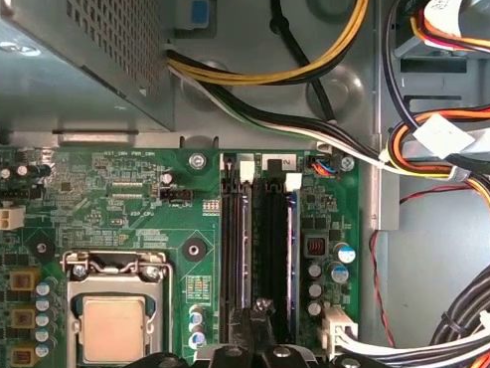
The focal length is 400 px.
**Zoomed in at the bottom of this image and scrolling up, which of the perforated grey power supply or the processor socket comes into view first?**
The processor socket.

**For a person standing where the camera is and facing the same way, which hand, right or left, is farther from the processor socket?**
Right.

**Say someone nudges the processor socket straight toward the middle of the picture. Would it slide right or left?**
Right.

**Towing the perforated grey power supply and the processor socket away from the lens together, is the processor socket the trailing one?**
No.

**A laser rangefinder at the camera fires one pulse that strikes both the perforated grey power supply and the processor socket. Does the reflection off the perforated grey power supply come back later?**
No.

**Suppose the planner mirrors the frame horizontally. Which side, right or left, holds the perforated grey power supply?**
Right.

